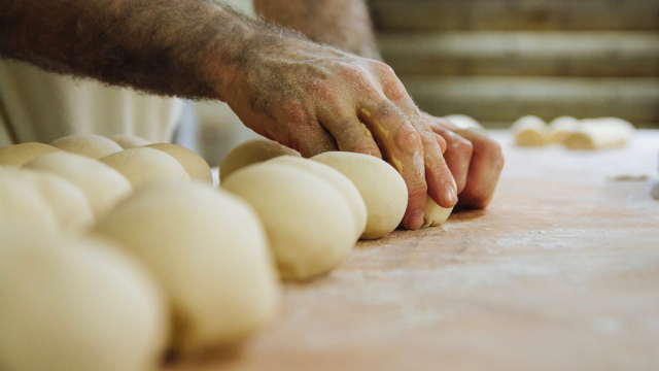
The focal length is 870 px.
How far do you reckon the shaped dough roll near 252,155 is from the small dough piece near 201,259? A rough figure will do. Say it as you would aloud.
twenty-seven centimetres
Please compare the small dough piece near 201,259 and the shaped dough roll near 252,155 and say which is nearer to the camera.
the small dough piece
